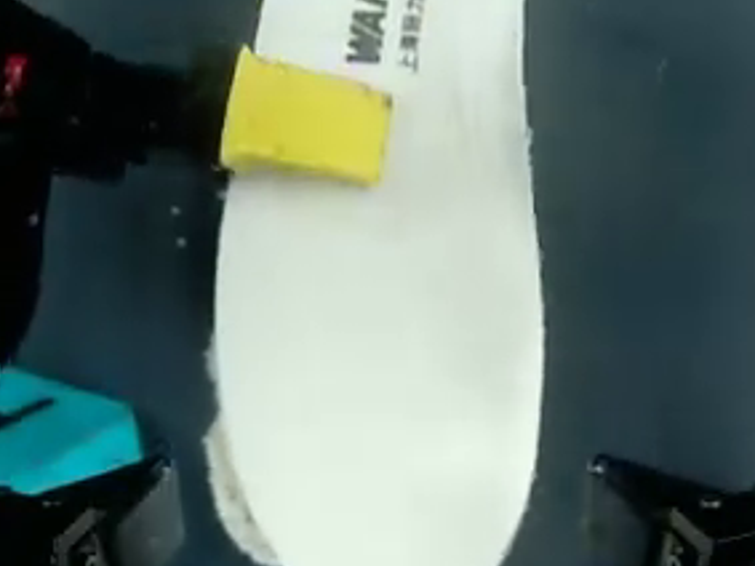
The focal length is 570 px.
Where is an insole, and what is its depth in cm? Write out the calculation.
Location: (380, 204)
Edge pixels: (225, 209), (534, 209)
Span in the image = 534 − 225 = 309 px
True span ≈ 7.5 cm
Depth = focal length × true span / span in the image = 570 × 7.5 / 309 = 13.8 cm
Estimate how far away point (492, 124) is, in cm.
13.1
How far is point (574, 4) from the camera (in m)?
0.255
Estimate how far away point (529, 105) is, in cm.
27.0
